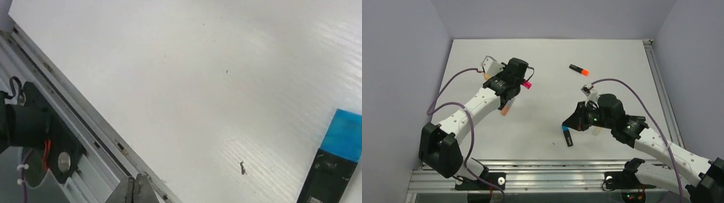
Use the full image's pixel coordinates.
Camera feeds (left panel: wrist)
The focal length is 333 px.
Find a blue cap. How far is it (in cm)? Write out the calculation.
Pixel: (349, 135)
Edges: (338, 156), (357, 114)
Apparent size = sqrt((357 - 338)**2 + (156 - 114)**2) = 46 px
True size ~ 3.2 cm
Depth = focal length * true size / apparent size = 333 * 3.2 / 46 = 23.2 cm
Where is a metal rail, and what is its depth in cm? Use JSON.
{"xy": [73, 126], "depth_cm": 46.8}
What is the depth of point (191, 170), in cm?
33.3
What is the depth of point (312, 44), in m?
0.26
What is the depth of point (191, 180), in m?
0.33
